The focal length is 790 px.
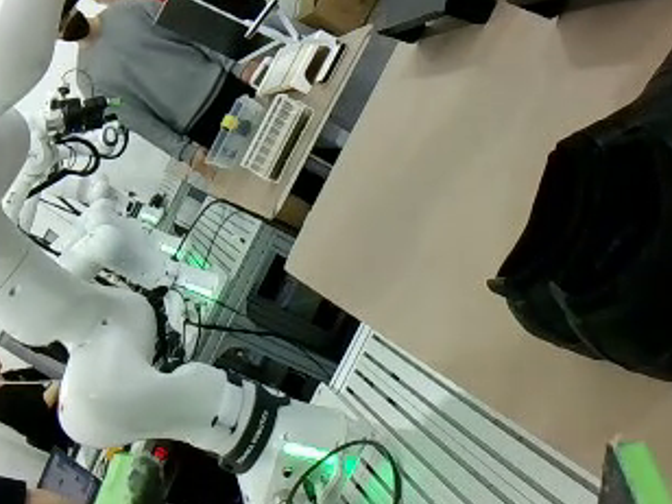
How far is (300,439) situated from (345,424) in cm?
7.8

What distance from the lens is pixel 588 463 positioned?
493 mm

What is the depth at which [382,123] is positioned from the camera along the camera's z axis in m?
1.16

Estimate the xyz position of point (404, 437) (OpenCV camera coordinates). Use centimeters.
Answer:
(8.6, 23.4, 97.7)

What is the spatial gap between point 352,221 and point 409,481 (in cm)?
36.3

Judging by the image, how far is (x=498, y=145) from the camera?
0.81 m

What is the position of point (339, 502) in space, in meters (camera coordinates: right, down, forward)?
(0.004, 0.335, 1.022)

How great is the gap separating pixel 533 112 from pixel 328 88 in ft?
4.85

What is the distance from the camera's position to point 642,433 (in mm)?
464

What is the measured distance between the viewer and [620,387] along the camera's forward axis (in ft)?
1.64

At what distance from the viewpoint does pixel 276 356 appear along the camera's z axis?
219.7 centimetres

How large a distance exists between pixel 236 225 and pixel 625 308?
6.645 feet

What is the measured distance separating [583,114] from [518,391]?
0.27m

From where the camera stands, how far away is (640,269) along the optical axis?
41.7 cm

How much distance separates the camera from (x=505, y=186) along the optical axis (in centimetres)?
76.4

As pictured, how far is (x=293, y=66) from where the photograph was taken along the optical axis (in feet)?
8.42

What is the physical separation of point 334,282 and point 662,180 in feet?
2.13

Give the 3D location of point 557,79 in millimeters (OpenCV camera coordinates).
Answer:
(221, -173, 759)
